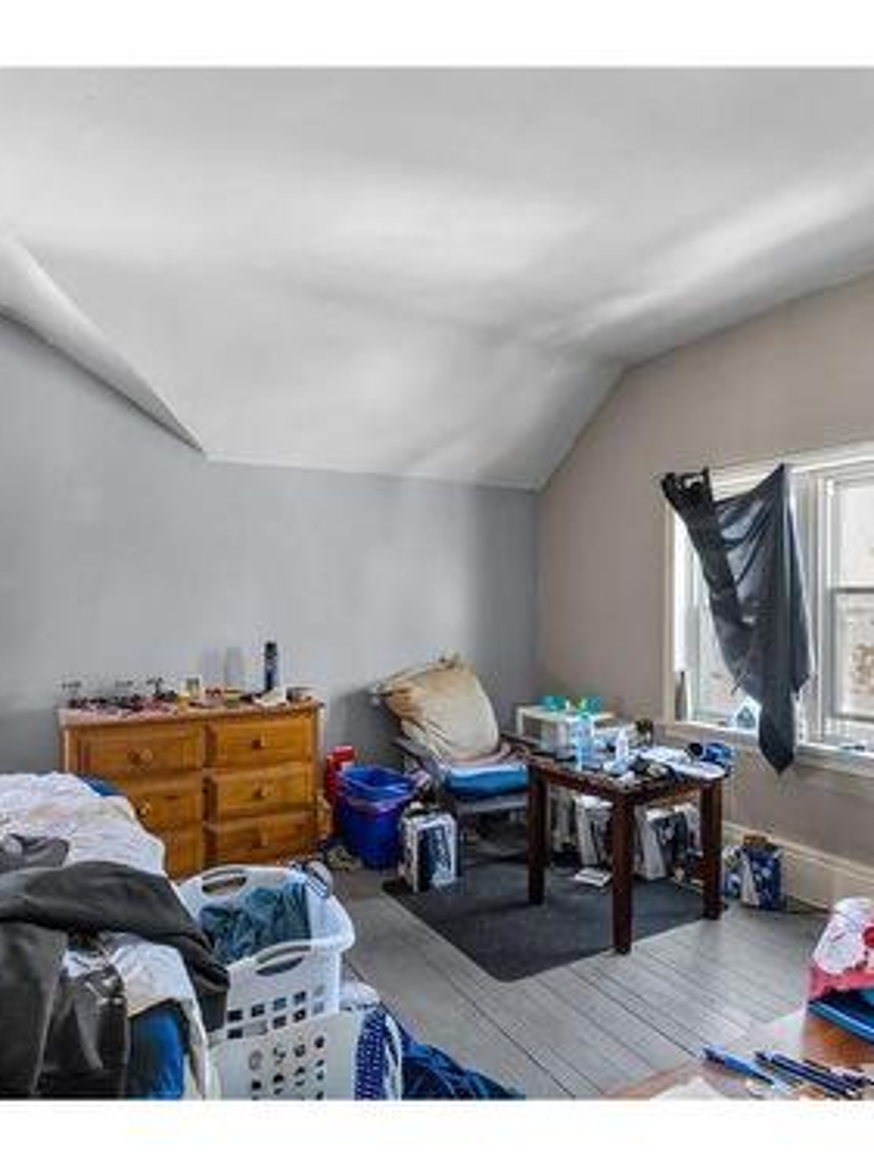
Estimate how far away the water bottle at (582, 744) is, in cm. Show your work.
Endpoints: (583, 713), (584, 769)
Actual size ≈ 22.4 cm
Size in the image = √((584 − 583)² + (769 − 713)²) = 56 px
Focal length ≈ 710 px
Depth = focal length × actual size / size in the image = 710 × 22.4 / 56 = 284.0 cm
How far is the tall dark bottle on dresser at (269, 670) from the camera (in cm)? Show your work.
Endpoints: (270, 639), (270, 693)
Actual size ≈ 26.1 cm
Size in the image = 693 − 639 = 54 px
Depth = focal length × actual size / size in the image = 710 × 26.1 / 54 = 343.2 cm
